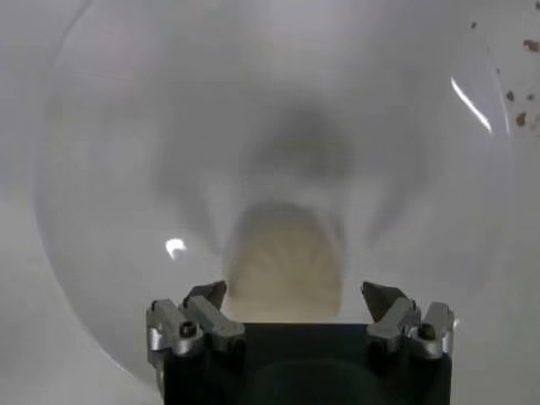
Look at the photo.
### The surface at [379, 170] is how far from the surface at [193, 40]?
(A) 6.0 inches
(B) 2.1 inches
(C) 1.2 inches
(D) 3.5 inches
A

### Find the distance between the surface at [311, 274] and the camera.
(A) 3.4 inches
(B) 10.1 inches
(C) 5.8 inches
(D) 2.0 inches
B

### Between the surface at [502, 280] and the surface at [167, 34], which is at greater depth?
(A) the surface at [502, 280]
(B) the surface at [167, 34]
A

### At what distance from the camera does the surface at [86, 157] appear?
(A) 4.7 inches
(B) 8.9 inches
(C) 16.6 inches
B

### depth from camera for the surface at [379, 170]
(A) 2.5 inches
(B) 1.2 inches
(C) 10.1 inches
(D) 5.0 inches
C

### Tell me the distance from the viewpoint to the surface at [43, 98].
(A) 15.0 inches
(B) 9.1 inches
B

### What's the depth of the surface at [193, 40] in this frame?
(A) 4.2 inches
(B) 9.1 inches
B

